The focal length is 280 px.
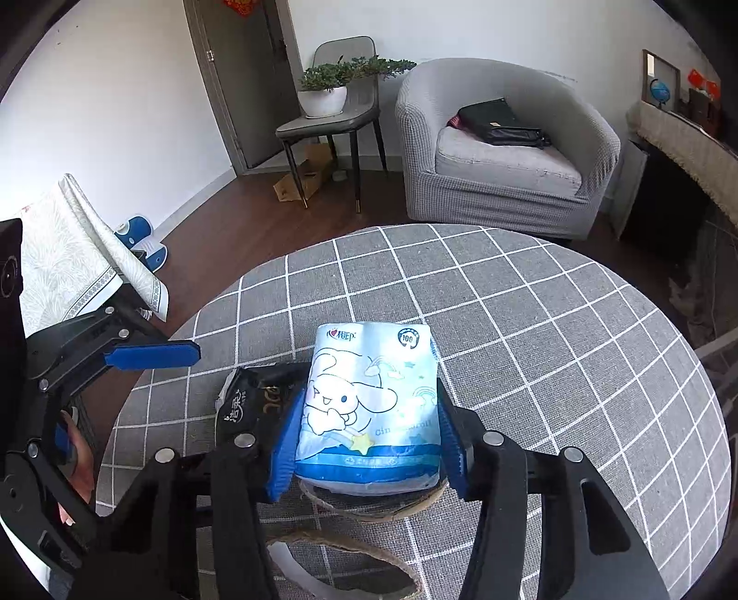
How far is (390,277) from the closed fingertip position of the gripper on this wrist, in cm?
9.0

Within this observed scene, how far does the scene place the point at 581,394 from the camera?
0.121m

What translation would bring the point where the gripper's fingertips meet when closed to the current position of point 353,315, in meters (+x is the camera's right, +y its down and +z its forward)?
(-0.011, -0.033, 0.049)

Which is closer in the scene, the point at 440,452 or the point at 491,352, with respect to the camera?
the point at 440,452

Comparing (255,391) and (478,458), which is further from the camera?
(255,391)

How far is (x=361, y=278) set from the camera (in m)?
0.197

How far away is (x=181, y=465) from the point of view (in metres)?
0.061

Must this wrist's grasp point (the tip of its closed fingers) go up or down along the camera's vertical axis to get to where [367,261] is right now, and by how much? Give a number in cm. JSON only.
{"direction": "up", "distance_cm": 7.3}

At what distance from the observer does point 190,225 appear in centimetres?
153.2

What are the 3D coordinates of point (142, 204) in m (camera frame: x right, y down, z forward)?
(-1.476, -0.695, 1.318)

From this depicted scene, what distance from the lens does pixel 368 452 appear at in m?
0.089

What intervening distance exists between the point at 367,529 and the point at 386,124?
1.557 metres

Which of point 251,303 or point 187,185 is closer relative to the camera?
point 251,303

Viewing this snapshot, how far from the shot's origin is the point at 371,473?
8.5 cm

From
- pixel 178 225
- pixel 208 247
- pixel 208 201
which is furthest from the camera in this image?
pixel 208 201

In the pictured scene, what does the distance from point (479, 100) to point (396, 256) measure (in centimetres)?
118.2

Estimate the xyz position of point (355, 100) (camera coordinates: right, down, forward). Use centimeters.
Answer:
(-5.9, -100.5, 108.1)

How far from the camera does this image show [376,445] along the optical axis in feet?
0.297

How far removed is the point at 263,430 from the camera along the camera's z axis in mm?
82

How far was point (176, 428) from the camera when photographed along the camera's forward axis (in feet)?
0.460

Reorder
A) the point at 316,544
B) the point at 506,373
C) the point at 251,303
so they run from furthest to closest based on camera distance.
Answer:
1. the point at 251,303
2. the point at 506,373
3. the point at 316,544

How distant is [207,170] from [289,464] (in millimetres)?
2295

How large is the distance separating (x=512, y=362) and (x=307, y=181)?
1443 millimetres

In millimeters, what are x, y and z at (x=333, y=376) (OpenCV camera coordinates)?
(-14, 26, 111)

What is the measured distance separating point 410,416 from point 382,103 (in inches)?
58.54

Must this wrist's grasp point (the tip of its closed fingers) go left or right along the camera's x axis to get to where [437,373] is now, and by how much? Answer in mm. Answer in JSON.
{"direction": "right", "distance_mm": 36}

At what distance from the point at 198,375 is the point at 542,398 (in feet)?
0.693
